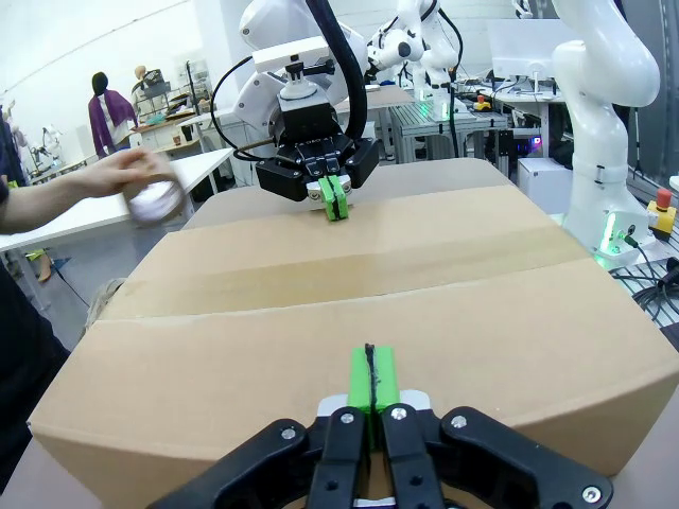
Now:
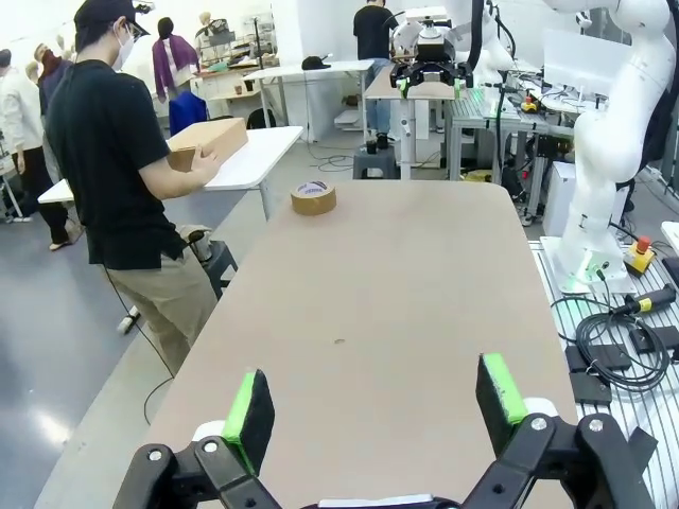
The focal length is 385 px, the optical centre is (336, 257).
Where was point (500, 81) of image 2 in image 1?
[447, 80]
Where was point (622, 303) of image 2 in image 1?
[663, 273]
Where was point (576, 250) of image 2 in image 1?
[595, 216]
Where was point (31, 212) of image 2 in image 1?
out of view
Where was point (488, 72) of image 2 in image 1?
[433, 73]
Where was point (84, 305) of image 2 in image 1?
hidden
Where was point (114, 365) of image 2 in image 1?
hidden
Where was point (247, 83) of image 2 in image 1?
[185, 131]
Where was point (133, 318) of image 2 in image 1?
hidden
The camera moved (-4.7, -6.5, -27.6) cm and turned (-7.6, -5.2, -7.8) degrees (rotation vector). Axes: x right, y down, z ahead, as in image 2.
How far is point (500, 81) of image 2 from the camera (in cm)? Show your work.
Same point in image 1: (447, 80)
Lens distortion: too large to triangulate
Depth by eye ~ 203.3 cm
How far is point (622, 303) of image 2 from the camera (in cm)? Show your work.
Same point in image 1: (663, 273)
Lens distortion: too large to triangulate
Depth by eye ~ 75.1 cm
